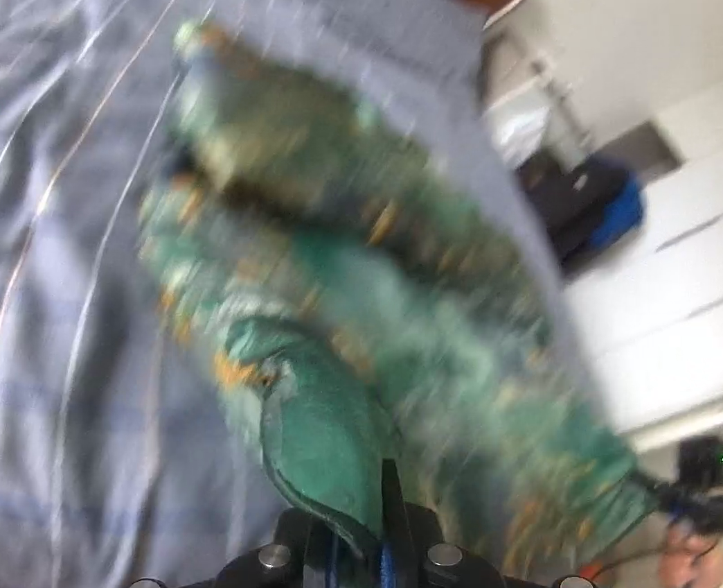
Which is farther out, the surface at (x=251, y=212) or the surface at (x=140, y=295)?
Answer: The surface at (x=251, y=212).
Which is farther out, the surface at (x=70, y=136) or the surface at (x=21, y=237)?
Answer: The surface at (x=70, y=136).
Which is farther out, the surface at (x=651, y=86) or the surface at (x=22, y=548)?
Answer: The surface at (x=651, y=86).
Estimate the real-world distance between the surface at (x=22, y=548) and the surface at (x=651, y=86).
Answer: About 318.1 centimetres.
